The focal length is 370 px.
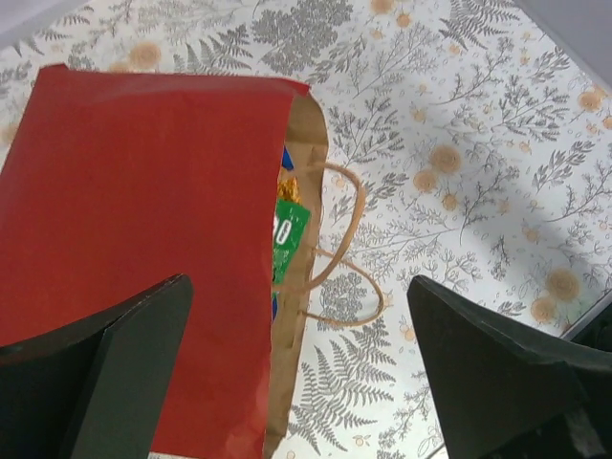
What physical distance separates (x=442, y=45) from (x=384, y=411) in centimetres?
47.3

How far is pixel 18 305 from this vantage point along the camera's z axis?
278 mm

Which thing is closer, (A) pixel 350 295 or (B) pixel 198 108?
(B) pixel 198 108

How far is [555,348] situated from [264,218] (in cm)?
19.3

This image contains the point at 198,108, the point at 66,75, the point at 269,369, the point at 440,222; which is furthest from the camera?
the point at 440,222

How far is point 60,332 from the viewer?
0.089 m

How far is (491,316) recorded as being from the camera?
3.97 inches

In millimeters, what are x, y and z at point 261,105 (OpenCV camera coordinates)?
(-33, -91, 263)

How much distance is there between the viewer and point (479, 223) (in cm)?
44.9

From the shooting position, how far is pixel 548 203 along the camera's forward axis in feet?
1.505

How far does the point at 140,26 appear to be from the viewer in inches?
19.33

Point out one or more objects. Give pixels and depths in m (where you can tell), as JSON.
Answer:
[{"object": "table", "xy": [459, 143], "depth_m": 0.472}, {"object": "string handles", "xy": [339, 230]}, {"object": "green packet", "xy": [288, 240], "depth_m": 0.349}, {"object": "bag", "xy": [144, 191], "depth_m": 0.275}]

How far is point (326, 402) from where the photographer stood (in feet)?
1.306

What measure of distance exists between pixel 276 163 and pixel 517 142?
37.5 cm

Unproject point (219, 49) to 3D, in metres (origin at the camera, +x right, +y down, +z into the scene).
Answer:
(-0.118, -0.245, 0.488)

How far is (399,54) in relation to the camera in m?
0.498

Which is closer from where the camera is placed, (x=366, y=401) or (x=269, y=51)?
(x=366, y=401)

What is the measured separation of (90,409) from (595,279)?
1.744 feet
